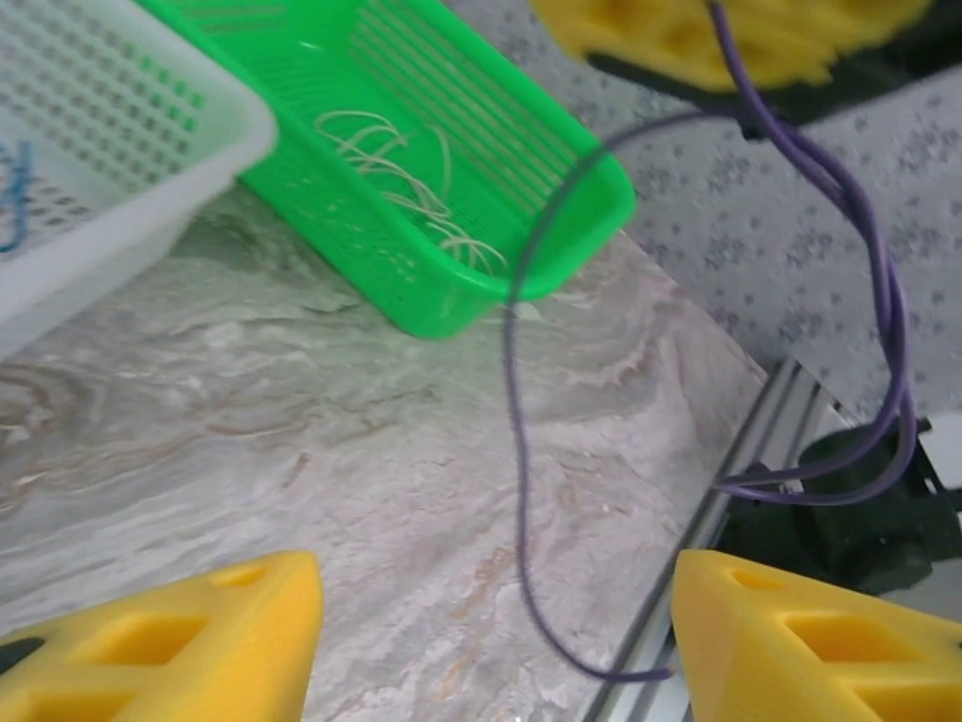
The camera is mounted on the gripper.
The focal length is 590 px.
In this image, the white basket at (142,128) sits on the gripper's left.
The axial distance from the jaws to the white basket is 27 cm.
